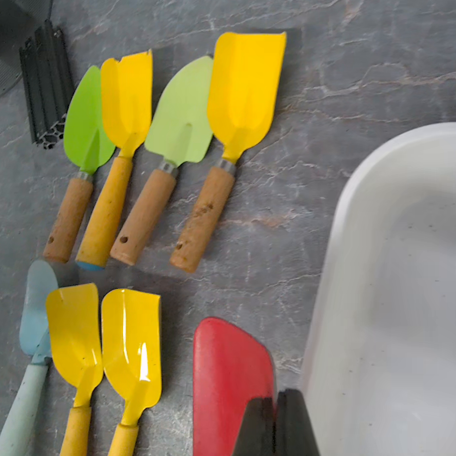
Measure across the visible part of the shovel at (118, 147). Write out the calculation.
Actual span: about 20.0 cm
Edges: (103, 267), (131, 54)
Span in pixels = sqrt((131 - 103)^2 + (267 - 54)^2) = 215 px
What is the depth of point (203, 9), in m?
0.336
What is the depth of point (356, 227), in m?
0.180
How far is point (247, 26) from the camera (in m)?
0.308
